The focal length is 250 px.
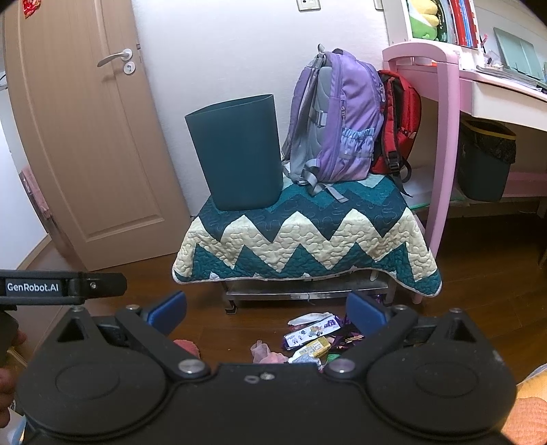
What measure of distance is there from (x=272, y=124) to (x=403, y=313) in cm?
61.1

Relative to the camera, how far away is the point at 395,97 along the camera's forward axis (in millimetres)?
622

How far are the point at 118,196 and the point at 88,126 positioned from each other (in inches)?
14.85

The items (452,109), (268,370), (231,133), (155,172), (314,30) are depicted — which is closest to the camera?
(268,370)

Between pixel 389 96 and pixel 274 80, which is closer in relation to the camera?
pixel 389 96

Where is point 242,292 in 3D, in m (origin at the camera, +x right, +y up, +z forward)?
(-0.098, -0.198, 0.836)

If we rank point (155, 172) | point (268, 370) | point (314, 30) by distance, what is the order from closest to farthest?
point (268, 370), point (314, 30), point (155, 172)

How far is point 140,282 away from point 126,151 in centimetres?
62.7

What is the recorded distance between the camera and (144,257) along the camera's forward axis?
1248 mm

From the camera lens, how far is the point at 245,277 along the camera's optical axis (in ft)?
2.468

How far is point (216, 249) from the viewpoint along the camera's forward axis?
69.5 cm

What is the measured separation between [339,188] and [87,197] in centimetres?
114.1

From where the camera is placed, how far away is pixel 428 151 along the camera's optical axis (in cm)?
89.5

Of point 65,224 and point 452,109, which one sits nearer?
point 452,109

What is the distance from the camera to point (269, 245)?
65.8 centimetres

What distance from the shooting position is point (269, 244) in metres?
0.657

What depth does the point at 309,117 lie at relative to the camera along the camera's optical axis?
726mm

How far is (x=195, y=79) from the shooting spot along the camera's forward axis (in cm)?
86.7

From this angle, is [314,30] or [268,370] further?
[314,30]

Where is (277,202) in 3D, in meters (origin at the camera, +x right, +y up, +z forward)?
(0.018, 0.086, 0.714)

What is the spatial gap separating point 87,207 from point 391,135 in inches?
53.24

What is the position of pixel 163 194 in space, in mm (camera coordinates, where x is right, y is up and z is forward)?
(-493, 178, 1080)

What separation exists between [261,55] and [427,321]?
1011mm
